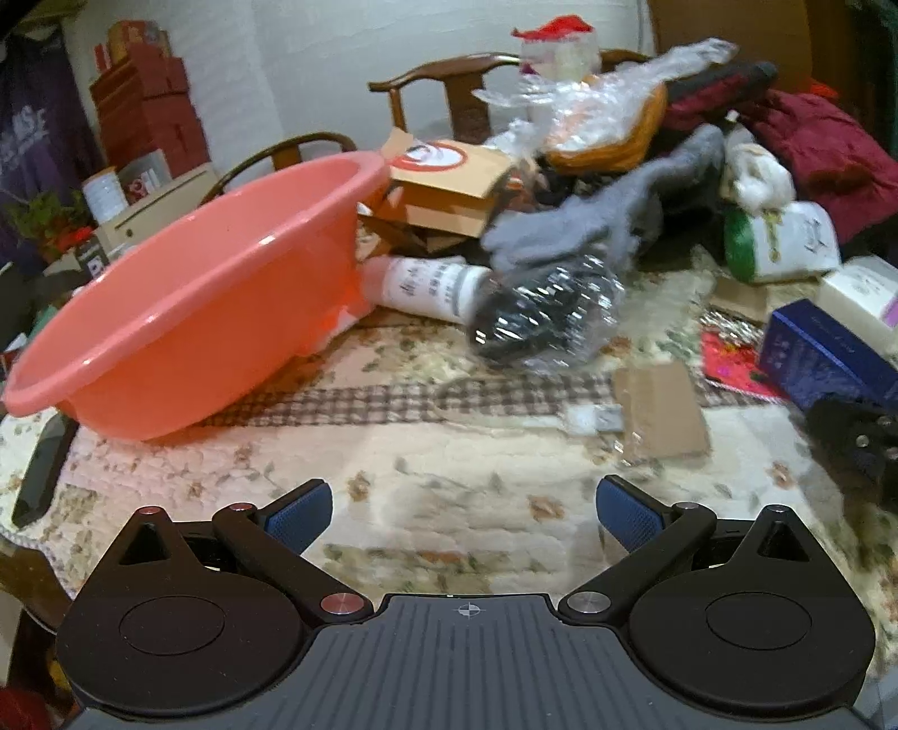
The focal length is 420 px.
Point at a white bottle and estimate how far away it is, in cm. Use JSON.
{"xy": [431, 287], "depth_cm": 25.7}
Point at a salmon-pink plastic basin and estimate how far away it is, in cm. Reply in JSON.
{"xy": [238, 308], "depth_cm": 18.9}
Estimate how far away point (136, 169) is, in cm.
93.8
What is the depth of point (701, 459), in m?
0.169
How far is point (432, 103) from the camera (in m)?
1.246
